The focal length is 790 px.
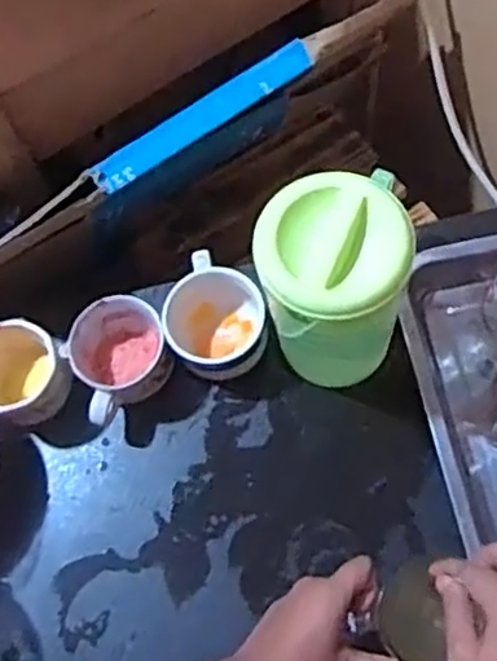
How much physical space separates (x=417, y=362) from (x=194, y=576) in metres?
0.26

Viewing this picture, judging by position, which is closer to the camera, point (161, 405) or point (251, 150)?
point (161, 405)

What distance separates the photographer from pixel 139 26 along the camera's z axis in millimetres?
837

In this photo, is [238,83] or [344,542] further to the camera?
[238,83]

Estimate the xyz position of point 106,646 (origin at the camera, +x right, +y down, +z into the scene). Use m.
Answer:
(-0.113, 0.253, 0.663)

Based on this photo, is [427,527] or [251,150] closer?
[427,527]

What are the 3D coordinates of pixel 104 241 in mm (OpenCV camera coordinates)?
(-156, -98, 862)

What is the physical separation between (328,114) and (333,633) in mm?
622

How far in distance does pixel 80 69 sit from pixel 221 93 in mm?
181

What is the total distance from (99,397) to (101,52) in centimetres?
39.0

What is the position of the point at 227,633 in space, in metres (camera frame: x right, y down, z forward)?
(-0.016, 0.241, 0.652)

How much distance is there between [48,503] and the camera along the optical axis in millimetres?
705

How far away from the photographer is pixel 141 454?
713mm

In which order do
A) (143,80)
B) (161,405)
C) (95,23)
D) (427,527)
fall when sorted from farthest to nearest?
1. (143,80)
2. (95,23)
3. (161,405)
4. (427,527)

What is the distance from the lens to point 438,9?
825 mm

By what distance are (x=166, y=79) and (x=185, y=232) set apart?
0.610ft

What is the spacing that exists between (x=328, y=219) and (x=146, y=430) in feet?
0.94

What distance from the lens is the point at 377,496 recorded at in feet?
2.19

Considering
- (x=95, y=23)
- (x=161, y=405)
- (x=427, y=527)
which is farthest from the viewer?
(x=95, y=23)

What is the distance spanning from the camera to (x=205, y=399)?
0.72m

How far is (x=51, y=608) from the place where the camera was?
678 mm

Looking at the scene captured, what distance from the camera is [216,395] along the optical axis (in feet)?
2.36

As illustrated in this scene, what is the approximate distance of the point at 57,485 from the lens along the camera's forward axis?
709mm
